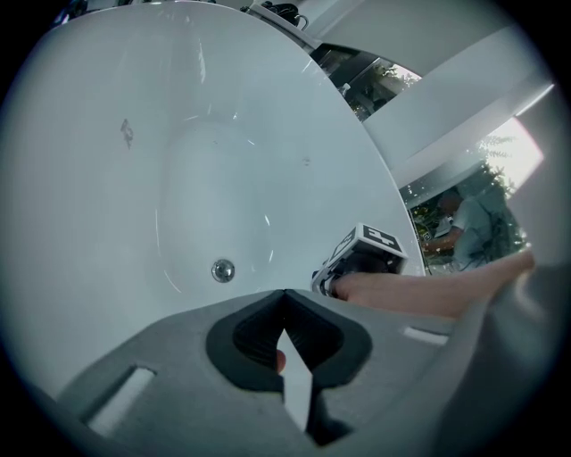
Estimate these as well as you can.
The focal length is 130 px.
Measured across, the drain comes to 67 mm.
